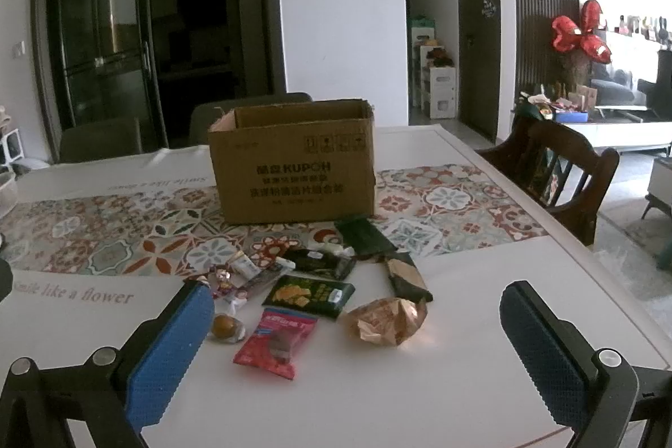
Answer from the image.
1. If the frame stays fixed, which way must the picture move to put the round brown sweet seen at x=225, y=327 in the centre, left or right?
right
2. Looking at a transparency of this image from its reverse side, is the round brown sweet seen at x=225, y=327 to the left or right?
right
